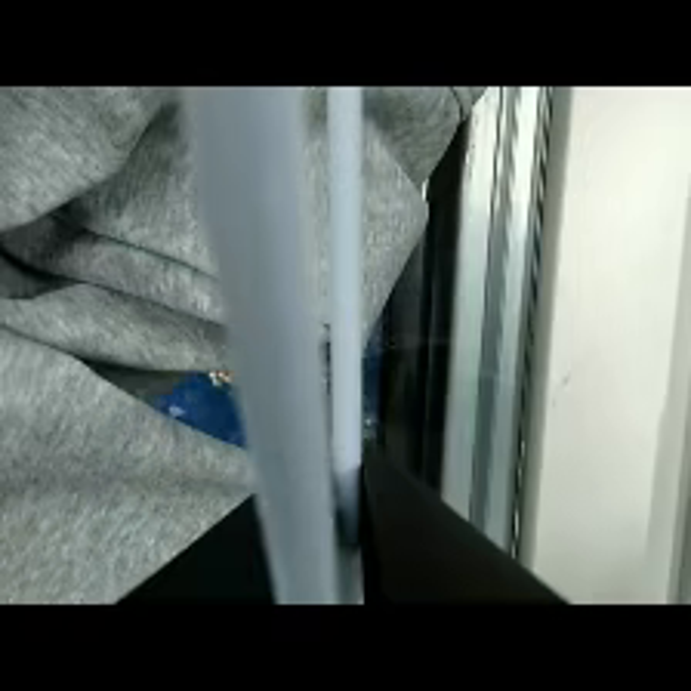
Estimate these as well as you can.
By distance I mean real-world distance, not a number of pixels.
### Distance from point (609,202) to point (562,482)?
Around 121 millimetres.

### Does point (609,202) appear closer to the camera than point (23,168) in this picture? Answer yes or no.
No

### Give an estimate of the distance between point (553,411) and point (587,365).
I'd say 24 millimetres.

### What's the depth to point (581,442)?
I'd say 322 millimetres.

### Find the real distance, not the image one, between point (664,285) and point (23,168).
approx 257 millimetres

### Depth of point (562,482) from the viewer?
The depth is 323 millimetres.

